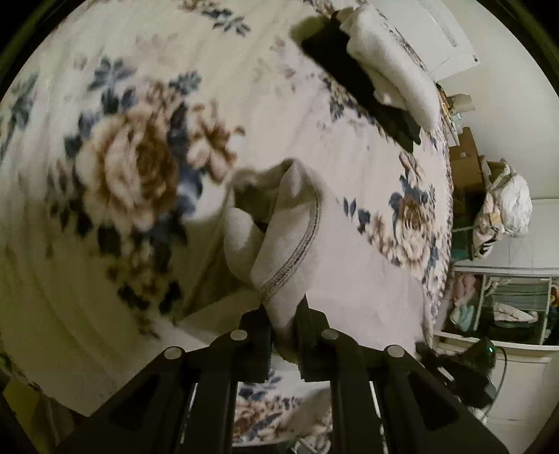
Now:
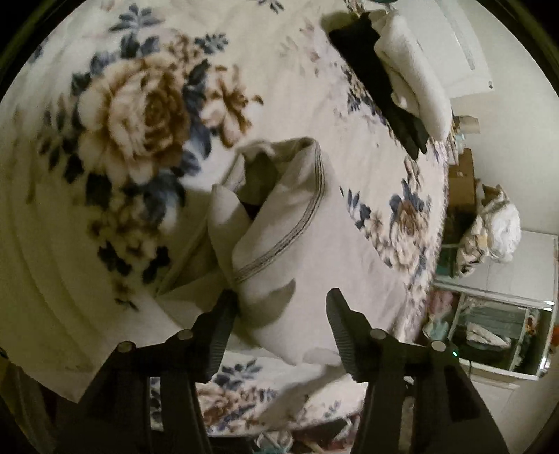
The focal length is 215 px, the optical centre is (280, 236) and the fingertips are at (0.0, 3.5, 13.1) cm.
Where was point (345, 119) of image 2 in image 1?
[330, 129]
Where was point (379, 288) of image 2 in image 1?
[395, 287]
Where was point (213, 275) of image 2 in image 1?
[227, 298]
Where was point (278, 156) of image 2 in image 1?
[265, 185]
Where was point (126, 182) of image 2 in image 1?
[132, 230]
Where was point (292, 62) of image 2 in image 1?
[267, 84]
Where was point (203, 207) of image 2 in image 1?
[204, 242]
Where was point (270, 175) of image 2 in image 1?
[262, 204]
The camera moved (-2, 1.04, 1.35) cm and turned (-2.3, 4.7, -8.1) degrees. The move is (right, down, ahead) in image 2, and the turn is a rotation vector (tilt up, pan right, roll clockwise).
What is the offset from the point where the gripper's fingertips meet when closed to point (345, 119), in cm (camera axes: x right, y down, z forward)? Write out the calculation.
In image 1: (330, 129)
Lens distortion: too large to triangulate
Estimated depth ≈ 25.0 cm
Right of the camera ≈ 8.7 cm
Down from the camera ≈ -15.9 cm
From the fingertips = (right, down, depth) − fingertips = (8.7, -15.9, 25.0) − (0.0, 3.5, 13.1) = (8.7, -19.4, 11.9) cm
Would the fingertips close on that exact spot? no
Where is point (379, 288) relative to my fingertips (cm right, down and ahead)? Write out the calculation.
In image 1: (395, 287)
Lens distortion: too large to triangulate
Estimated depth ≈ 31.3 cm
Right of the camera ≈ 16.0 cm
Down from the camera ≈ 8.3 cm
From the fingertips = (right, down, depth) − fingertips = (16.0, 8.3, 31.3) − (0.0, 3.5, 13.1) = (16.0, 4.8, 18.2) cm
Would the fingertips close on that exact spot? no
